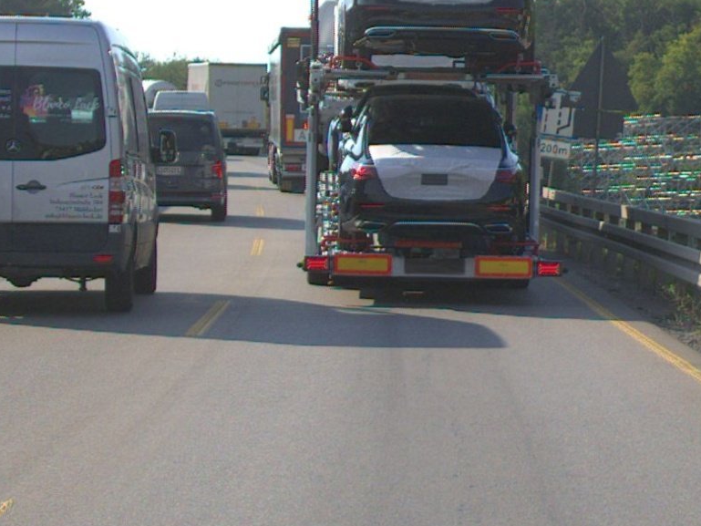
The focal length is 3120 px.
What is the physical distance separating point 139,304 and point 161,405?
9.64 metres

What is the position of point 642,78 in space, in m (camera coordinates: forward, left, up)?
(46.20, -4.33, 2.71)

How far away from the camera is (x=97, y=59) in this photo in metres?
26.8

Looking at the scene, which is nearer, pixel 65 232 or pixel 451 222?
pixel 65 232

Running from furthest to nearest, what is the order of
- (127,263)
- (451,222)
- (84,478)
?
1. (451,222)
2. (127,263)
3. (84,478)

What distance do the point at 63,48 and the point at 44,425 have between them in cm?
1041

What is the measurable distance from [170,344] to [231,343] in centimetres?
47

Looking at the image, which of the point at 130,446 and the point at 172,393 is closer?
the point at 130,446

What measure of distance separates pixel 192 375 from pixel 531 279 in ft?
33.4

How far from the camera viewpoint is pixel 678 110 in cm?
5409

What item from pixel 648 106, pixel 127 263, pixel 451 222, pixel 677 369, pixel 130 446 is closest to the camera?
pixel 130 446

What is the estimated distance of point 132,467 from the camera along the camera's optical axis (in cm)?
1453

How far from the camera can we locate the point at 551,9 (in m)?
29.6

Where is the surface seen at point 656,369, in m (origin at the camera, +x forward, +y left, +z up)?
(21.57, -2.12, -0.73)

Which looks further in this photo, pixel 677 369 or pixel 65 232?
pixel 65 232

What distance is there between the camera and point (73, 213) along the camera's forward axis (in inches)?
1054

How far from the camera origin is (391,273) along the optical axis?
98.6ft

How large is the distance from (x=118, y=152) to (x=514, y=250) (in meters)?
5.84

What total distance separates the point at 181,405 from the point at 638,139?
121 ft

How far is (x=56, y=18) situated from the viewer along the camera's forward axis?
26907mm

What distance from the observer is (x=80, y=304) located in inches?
1133

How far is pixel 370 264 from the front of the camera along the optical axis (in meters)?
30.1

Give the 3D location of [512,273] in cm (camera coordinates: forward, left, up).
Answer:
(2996, -156, -10)
